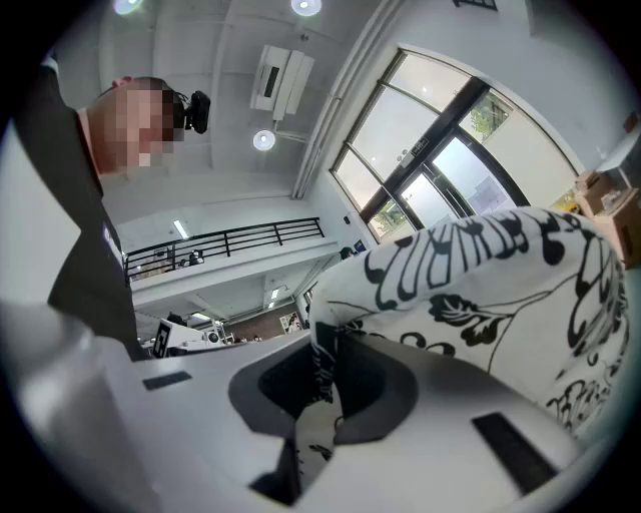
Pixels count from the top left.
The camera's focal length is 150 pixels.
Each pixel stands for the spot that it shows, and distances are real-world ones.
(1) Can you estimate how far the spot at 214,224 is from the spot at 353,217? Round it.
Solution: 330 centimetres.
(2) farther from camera: the spot at 185,265 than the spot at 214,224? Reply YES or NO.
Solution: NO.
(3) Which of the spot at 335,140 and the spot at 322,216 is the camera farther from?
Solution: The spot at 322,216.
(4) how about the spot at 337,247, is it farther than 200 centimetres from the camera
Reply YES or NO.
Solution: YES.
